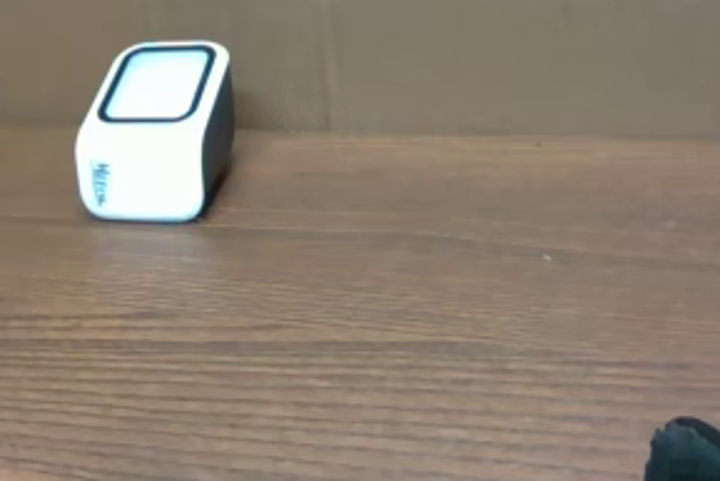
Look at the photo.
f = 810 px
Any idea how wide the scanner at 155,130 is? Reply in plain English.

About 108 mm, judging by the image.

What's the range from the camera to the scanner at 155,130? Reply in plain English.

Close to 531 mm.

